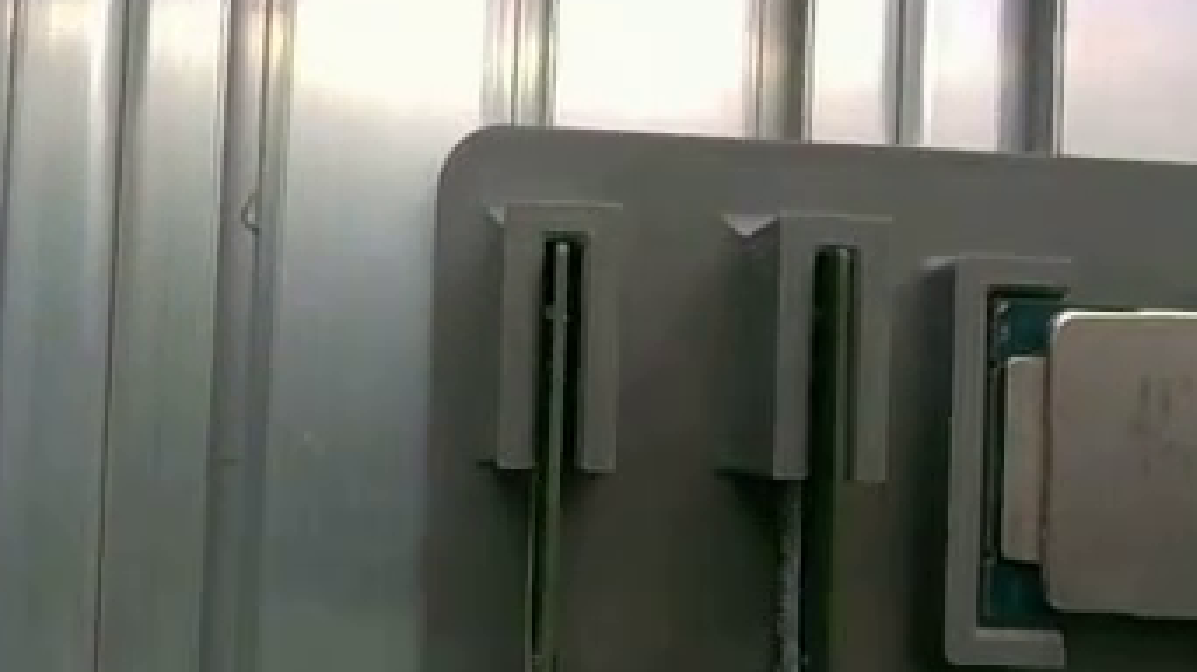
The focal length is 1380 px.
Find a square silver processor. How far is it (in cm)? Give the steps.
Location: (1177, 411)
Edges: (1172, 313), (1172, 617)
Apparent size = 617 - 313 = 304 px
Real size ≈ 4.3 cm
Depth = focal length × real size / apparent size = 1380 × 4.3 / 304 = 19.5 cm
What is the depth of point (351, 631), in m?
0.202
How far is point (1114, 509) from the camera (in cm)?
19.3
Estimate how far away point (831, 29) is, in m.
0.212
